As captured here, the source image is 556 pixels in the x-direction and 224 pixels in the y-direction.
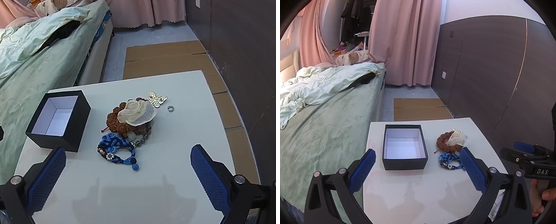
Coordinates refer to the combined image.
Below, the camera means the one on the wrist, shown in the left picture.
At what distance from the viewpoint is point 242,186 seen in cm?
6.1

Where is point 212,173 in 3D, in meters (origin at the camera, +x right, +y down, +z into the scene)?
(0.042, 0.035, 0.080)

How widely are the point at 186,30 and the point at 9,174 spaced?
1771 millimetres

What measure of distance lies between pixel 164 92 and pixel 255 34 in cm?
54.9

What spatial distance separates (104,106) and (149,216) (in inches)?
9.86

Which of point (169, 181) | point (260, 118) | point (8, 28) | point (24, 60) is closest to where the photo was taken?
point (169, 181)

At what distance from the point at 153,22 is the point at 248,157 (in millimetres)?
1501

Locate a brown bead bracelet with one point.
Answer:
(119, 121)

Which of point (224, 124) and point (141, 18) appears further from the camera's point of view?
point (141, 18)

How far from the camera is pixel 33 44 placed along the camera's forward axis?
25.86 inches

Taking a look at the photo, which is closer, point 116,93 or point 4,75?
point 116,93

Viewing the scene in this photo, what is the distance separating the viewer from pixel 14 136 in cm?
34.5

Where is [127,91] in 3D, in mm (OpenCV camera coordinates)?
(-24, -48, 378)

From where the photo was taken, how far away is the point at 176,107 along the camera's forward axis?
1.063 feet

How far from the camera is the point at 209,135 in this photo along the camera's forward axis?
268 mm

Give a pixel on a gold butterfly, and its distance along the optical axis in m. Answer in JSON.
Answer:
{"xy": [157, 99], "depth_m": 0.340}

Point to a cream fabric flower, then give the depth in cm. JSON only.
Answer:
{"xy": [137, 112], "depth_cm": 26.9}

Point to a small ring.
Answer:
(170, 108)

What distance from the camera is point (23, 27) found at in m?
0.960

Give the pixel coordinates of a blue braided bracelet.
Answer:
[117,151]

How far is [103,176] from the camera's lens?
0.258 metres

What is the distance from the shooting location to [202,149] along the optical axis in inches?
3.98
